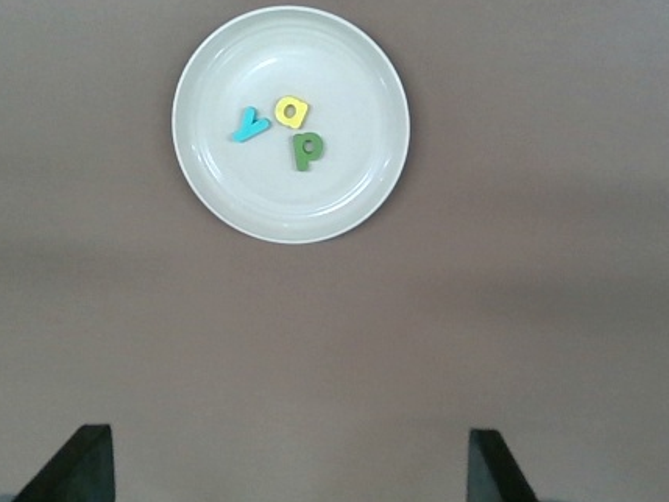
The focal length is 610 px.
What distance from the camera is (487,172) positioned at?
0.529m

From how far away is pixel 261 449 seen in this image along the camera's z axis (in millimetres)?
634

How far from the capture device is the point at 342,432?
0.623 m

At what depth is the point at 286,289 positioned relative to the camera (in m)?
0.573

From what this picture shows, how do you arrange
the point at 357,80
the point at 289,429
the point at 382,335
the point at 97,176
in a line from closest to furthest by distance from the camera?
the point at 357,80, the point at 97,176, the point at 382,335, the point at 289,429

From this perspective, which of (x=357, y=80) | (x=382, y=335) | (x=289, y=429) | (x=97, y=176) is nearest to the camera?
(x=357, y=80)

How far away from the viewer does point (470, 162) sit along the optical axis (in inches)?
20.73

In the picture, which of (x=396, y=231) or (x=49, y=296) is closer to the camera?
(x=396, y=231)

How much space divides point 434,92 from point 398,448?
357 mm

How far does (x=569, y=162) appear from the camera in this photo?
20.58 inches

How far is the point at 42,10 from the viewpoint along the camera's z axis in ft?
1.634

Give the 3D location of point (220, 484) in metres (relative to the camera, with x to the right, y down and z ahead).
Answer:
(-0.121, 0.247, 0.651)

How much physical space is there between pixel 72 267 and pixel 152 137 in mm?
152

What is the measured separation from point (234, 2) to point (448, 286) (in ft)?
1.029

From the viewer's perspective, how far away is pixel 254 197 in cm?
53.8

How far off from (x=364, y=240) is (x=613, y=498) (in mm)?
383

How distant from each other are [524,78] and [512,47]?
28mm

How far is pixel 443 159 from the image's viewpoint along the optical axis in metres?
0.527

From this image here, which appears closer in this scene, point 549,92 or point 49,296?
point 549,92

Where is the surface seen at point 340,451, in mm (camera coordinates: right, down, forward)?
(7, 206, 630)

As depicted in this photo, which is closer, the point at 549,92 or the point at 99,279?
the point at 549,92

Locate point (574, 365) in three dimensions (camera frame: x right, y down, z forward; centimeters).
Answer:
(23.2, 11.0, 58.6)

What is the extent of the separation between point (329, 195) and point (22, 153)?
0.922ft
